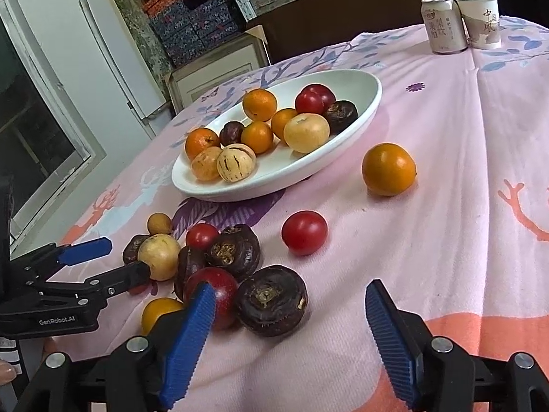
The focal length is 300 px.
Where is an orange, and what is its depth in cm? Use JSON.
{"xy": [388, 169], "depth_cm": 19.4}
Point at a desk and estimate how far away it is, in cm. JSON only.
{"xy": [533, 150], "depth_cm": 16.7}
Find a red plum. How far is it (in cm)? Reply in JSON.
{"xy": [226, 291], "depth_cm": 16.7}
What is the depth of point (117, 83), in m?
1.281
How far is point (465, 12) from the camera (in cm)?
32.1
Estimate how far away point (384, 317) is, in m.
0.095
